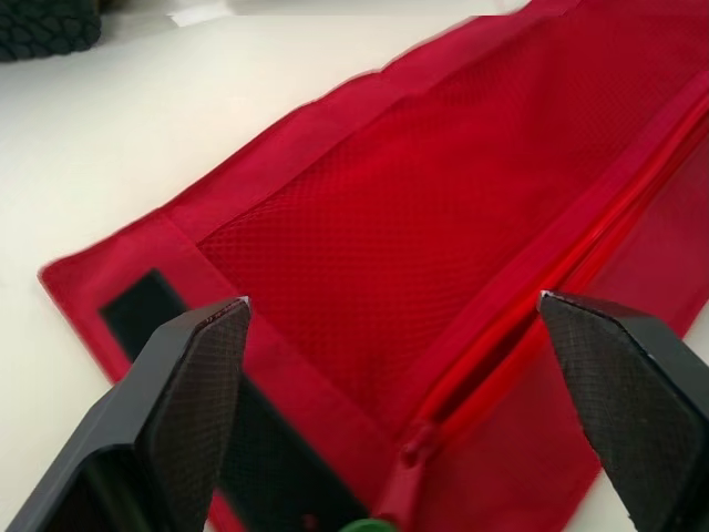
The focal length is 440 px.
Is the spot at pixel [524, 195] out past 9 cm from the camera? Yes.
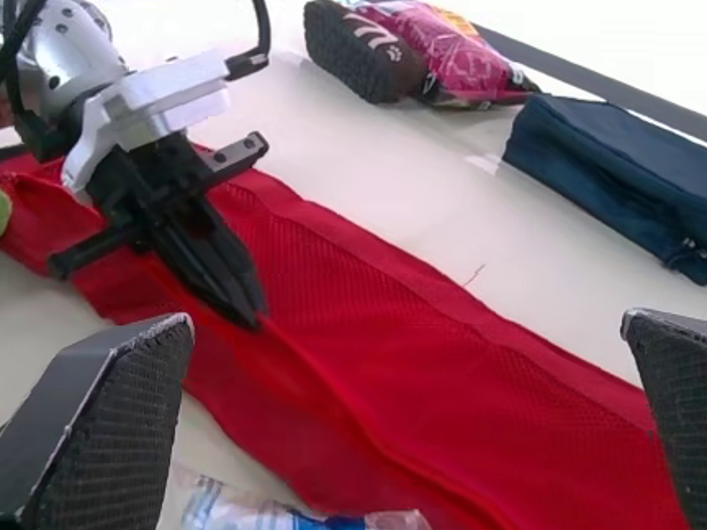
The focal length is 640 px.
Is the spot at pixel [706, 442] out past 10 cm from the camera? No.
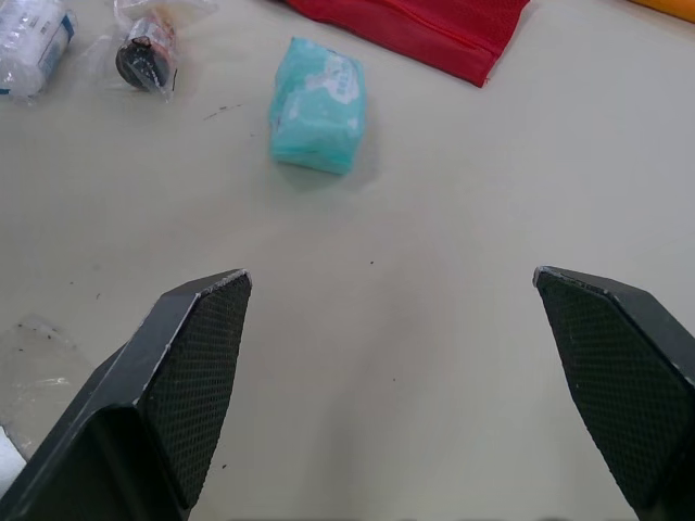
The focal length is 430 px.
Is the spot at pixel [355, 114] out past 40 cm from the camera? No.
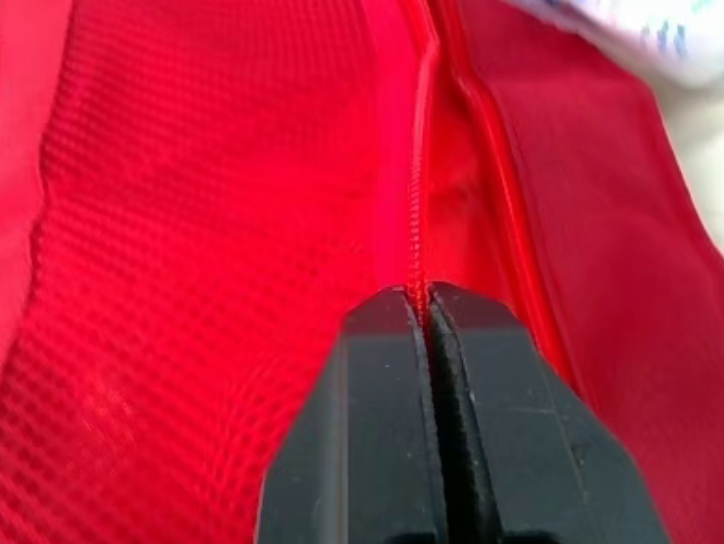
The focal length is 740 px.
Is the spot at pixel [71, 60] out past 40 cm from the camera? No.
